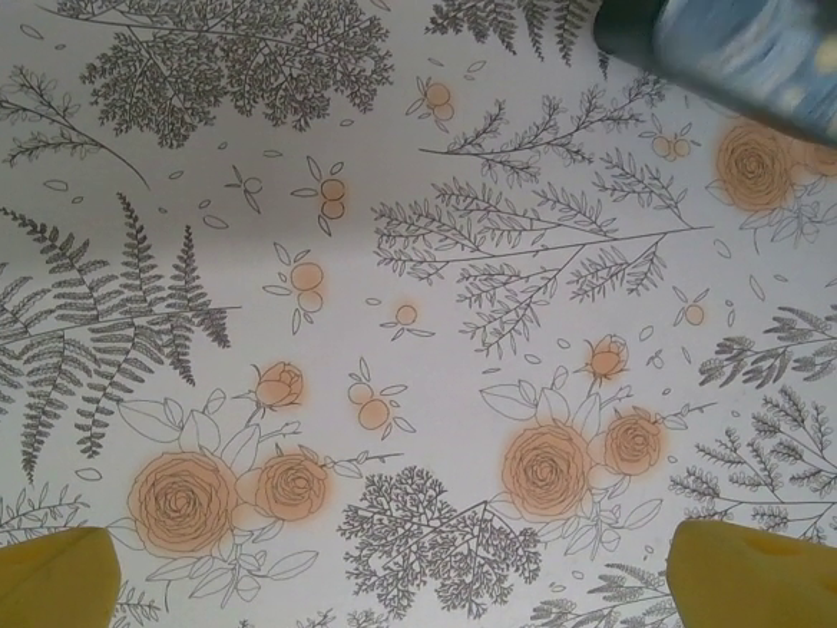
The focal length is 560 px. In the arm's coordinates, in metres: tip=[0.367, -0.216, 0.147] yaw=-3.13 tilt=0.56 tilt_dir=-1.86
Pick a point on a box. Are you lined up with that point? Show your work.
Box: pixel (738, 42)
Where the gripper would land: (331, 457)
Error right in the image ≈ 0.127 m
Error up in the image ≈ 0.138 m
Image right, in the arm's axes = (cos(yaw), sin(yaw)) = (cos(-3.13), sin(-3.13)) = (-1.000, -0.012)
Image up, in the arm's axes = (-sin(yaw), cos(yaw)) = (0.012, -1.000)
Move = error right * image right + error up * image up = 0.127 * (-1.000, -0.012) + 0.138 * (0.012, -1.000) = (-0.125, -0.140) m
New position = tip + move = (0.367, -0.216) + (-0.125, -0.140) = (0.242, -0.356) m
Length of the move = sqrt((-0.125)^2 + (-0.140)^2) = 0.188 m
Lined up (within 0.02 m)? 0.188 >= 0.02, so no
